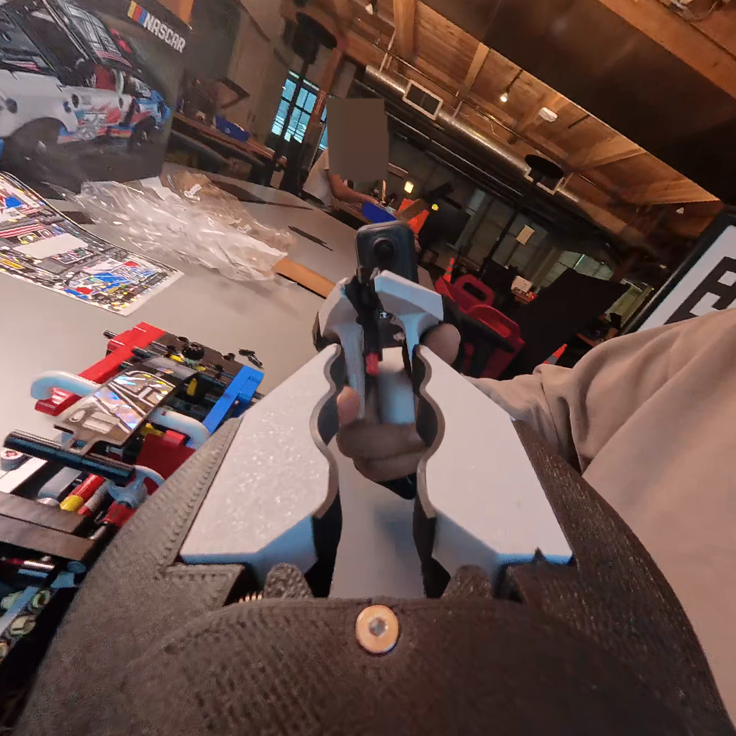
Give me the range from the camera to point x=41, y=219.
40.6 centimetres
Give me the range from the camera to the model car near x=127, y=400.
16.1 centimetres
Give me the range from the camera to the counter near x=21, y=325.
27.0 centimetres
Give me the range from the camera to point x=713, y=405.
24.2 centimetres
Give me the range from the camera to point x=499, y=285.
490.9 centimetres
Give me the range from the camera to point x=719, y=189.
365.6 centimetres
